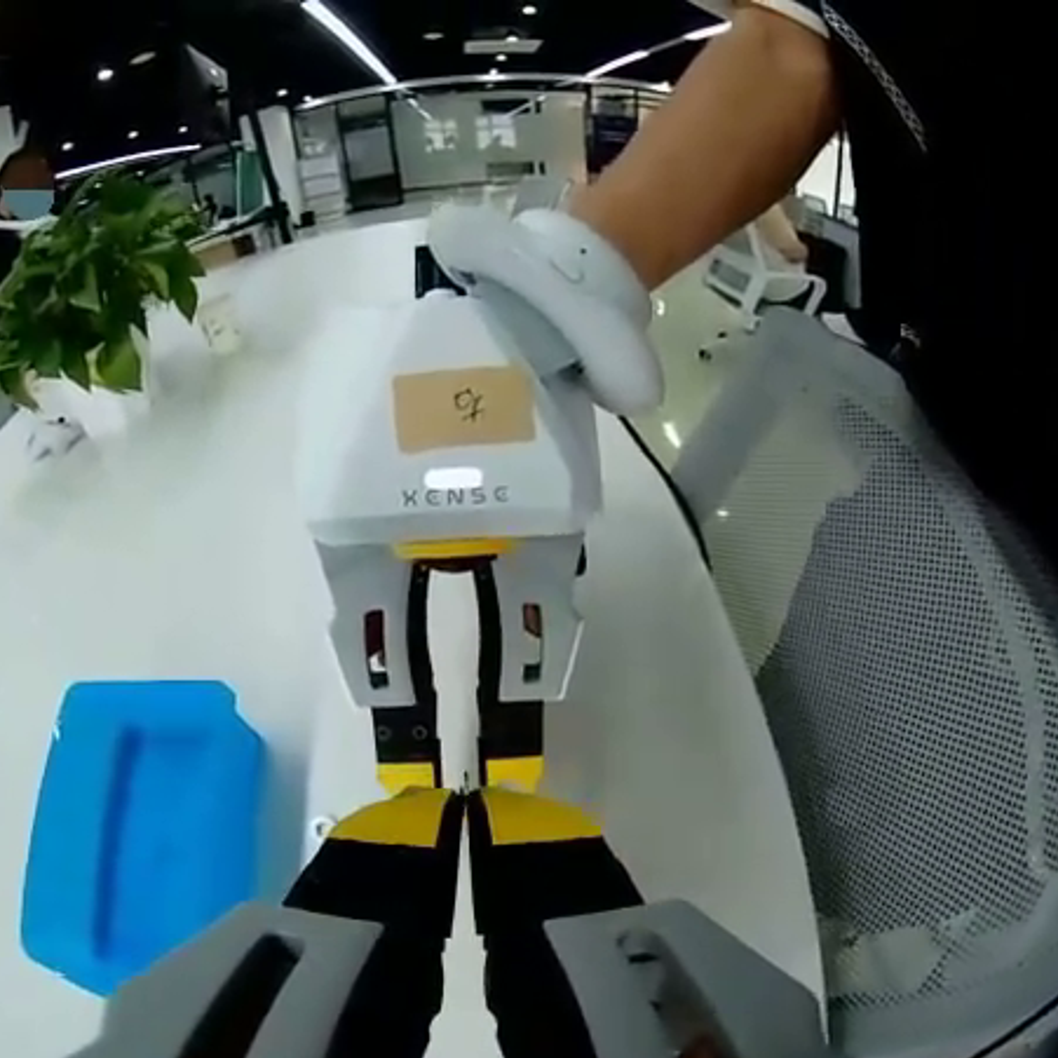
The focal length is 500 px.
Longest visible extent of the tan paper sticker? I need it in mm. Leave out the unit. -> 25
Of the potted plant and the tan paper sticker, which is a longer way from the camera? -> potted plant
